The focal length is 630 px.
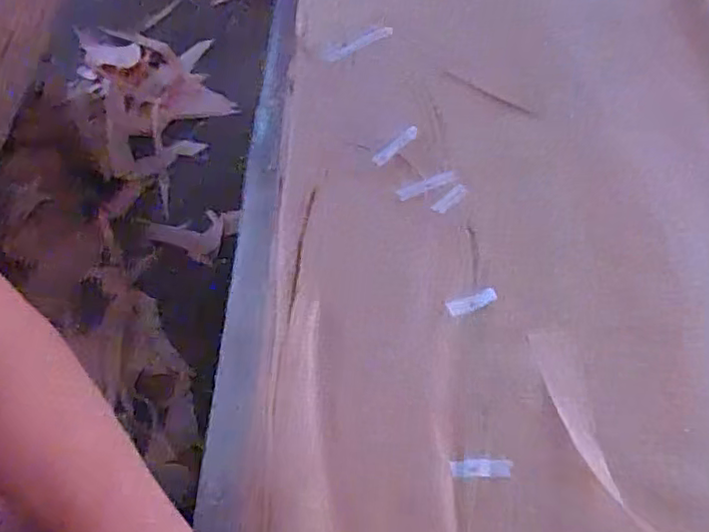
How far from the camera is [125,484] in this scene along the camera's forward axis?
36.4 cm

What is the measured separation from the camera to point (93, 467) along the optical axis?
1.148 feet

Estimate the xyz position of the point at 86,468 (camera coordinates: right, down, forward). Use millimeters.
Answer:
(-150, 113, 346)

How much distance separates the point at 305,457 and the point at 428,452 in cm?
10.1

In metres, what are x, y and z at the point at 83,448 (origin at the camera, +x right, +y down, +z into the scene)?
(-0.152, 0.102, 0.347)

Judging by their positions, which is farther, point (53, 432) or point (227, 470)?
point (227, 470)

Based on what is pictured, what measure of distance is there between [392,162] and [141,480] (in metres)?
0.405

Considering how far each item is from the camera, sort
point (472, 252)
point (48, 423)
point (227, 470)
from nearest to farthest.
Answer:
point (48, 423)
point (227, 470)
point (472, 252)

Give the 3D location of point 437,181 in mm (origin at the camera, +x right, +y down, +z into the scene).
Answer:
(83, -85, 640)

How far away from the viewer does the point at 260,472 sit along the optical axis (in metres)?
0.517

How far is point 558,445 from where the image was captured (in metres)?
0.503

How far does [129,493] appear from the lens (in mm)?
364

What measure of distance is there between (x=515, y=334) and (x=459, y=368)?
56 mm

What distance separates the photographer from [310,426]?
534mm

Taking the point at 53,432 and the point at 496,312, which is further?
the point at 496,312

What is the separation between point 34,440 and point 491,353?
356 millimetres

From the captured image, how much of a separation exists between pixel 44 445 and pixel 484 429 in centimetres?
33.1

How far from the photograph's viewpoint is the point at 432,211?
2.033 feet

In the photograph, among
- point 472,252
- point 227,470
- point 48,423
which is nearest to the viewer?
point 48,423

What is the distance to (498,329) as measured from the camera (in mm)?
552

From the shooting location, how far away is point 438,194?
628 millimetres

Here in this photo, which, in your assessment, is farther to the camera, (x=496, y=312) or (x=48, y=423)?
(x=496, y=312)

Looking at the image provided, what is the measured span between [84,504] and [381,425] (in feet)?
0.835
